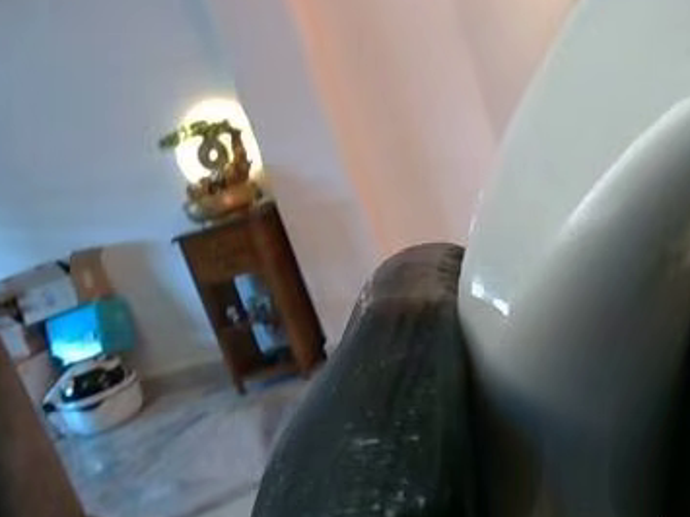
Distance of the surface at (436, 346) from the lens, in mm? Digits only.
67
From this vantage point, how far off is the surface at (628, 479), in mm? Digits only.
69
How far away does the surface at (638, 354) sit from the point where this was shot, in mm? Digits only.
62
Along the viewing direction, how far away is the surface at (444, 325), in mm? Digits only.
69
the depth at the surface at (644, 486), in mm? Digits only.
70
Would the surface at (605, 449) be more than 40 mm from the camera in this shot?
Yes
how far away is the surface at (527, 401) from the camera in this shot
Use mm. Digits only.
65
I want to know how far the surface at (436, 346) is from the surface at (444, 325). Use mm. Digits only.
3
